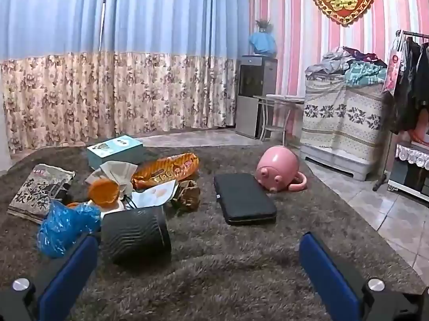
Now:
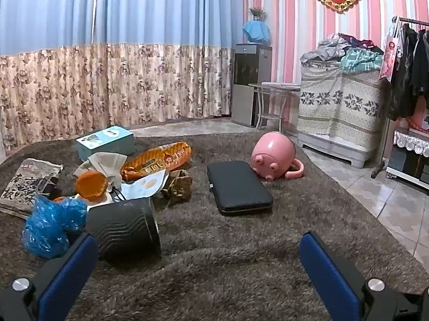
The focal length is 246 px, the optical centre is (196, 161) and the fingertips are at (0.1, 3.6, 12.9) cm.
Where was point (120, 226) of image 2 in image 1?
[133, 232]
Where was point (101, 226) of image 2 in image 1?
[116, 232]
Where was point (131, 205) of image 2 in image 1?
[144, 213]
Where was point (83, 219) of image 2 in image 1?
[97, 225]
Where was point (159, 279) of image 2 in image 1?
[171, 282]
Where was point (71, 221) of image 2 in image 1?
[85, 226]
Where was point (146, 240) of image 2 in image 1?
[158, 246]
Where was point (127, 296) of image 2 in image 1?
[140, 297]
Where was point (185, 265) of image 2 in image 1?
[194, 270]
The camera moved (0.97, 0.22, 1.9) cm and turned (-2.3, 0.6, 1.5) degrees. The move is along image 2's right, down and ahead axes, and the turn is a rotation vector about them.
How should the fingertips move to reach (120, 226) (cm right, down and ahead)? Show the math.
Match in image 1: (133, 232)
Lens distortion: too large to triangulate
Estimated depth ≈ 23.5 cm
Right of the camera ≈ -7.8 cm
Down from the camera ≈ 6.6 cm
Offset = (right, down, depth) - fingertips = (-7.8, 6.6, 23.5) - (0.1, 3.6, 12.9) = (-7.9, 3.0, 10.6) cm
Between the fingers? no
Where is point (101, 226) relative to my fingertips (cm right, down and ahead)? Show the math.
Match in image 1: (116, 232)
Lens distortion: too large to triangulate
Estimated depth ≈ 23.3 cm
Right of the camera ≈ -9.8 cm
Down from the camera ≈ 6.7 cm
Offset = (right, down, depth) - fingertips = (-9.8, 6.7, 23.3) - (0.1, 3.6, 12.9) = (-9.9, 3.1, 10.4) cm
Between the fingers? no
